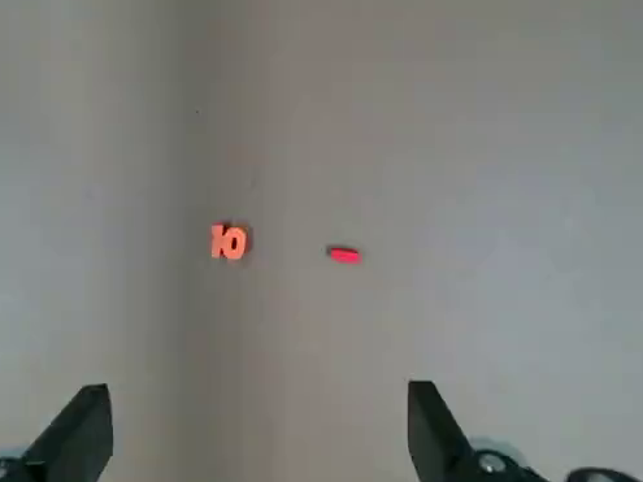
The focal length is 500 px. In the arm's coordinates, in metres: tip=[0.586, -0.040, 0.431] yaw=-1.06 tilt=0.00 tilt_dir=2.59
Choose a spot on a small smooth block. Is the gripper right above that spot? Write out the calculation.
Small smooth block: pixel (227, 238)
Going straight down, the gripper lands at: (286, 212)
Error right in the picture: about -0.068 m
Error up in the picture: about -0.028 m
Picture right, in the arm's axes = (cos(yaw), sin(yaw)) = (cos(-1.06), sin(-1.06)) = (0.489, -0.872)
Picture up, in the arm's axes = (-sin(yaw), cos(yaw)) = (0.872, 0.489)
Move = error right * picture right + error up * picture up = -0.068 * (0.489, -0.872) + (-0.028) * (0.872, 0.489) = (-0.058, 0.046) m
Goal = tip + move = (0.586, -0.040) + (-0.058, 0.046) = (0.528, 0.006) m
Length of the move = sqrt((-0.058)^2 + 0.046^2) = 0.074 m
Lined up (within 0.02 m)? 0.074 >= 0.02, so no
